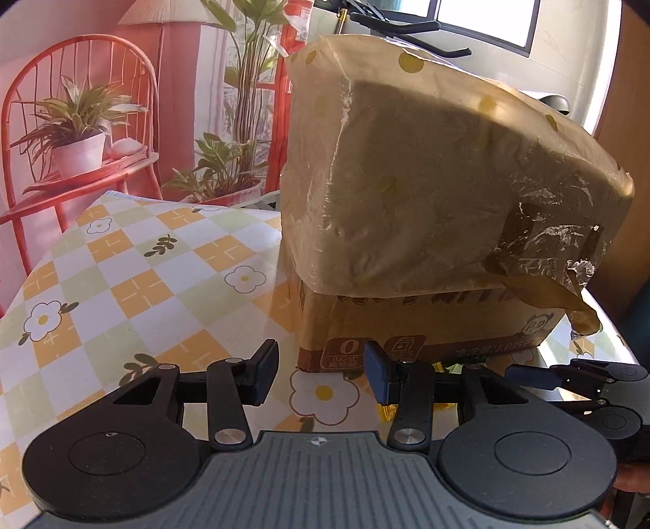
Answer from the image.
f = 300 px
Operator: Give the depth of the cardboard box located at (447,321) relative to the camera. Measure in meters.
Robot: Approximately 0.213 m.
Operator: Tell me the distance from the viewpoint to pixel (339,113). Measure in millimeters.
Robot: The depth is 117 mm.
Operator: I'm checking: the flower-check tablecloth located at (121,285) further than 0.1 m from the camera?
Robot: yep
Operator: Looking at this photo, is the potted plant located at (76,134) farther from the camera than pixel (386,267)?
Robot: yep
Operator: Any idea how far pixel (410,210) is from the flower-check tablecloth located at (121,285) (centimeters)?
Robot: It's about 29.1 cm.
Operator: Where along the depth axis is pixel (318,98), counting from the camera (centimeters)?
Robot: Maybe 13.6 cm.
